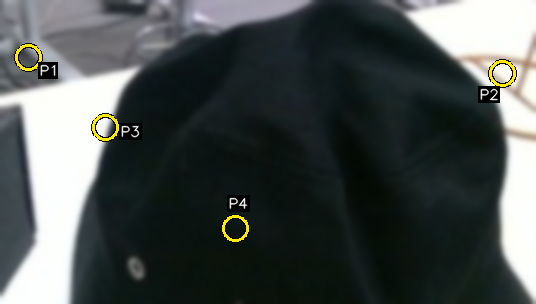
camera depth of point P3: 458 mm.
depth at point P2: 601 mm.
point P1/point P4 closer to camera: Point P4.
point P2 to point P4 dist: 479 mm.
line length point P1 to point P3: 1550 mm.
